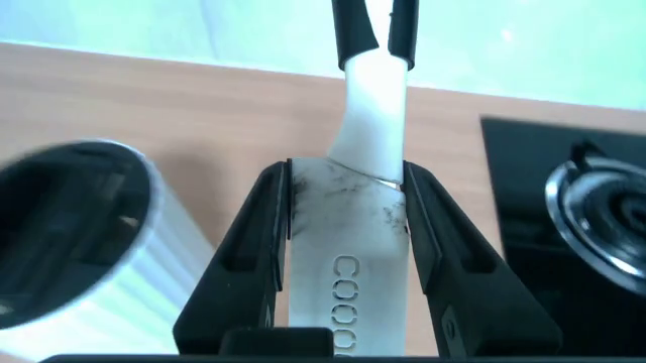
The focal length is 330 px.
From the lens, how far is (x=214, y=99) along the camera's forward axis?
65.9 centimetres

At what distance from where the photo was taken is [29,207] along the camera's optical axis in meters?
0.251

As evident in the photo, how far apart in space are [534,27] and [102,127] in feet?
2.502

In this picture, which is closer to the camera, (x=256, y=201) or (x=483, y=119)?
(x=256, y=201)

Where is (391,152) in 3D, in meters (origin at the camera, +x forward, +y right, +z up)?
(0.128, 0.027, 0.011)

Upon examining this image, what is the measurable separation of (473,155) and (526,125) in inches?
4.74

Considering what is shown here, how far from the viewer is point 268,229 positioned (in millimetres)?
99

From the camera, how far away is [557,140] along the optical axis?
569mm

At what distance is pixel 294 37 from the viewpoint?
1.996ft

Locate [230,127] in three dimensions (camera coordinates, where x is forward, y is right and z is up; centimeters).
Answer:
(61.0, -16.6, 9.8)

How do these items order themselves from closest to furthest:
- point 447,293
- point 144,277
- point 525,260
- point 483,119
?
point 447,293 < point 144,277 < point 525,260 < point 483,119

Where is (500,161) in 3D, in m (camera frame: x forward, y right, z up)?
(0.557, 0.301, 0.032)

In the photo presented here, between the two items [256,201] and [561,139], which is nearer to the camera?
[256,201]

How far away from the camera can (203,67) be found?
692 mm

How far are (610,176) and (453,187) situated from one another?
0.771 feet

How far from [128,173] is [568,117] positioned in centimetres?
70.8

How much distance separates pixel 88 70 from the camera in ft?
2.327

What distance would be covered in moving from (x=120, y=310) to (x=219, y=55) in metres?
0.569

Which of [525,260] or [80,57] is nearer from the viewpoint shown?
[525,260]

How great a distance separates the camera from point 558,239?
1.526 feet

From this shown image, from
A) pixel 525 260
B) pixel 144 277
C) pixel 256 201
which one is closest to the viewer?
pixel 256 201

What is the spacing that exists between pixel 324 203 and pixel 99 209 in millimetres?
206

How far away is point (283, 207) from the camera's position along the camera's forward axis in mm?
114
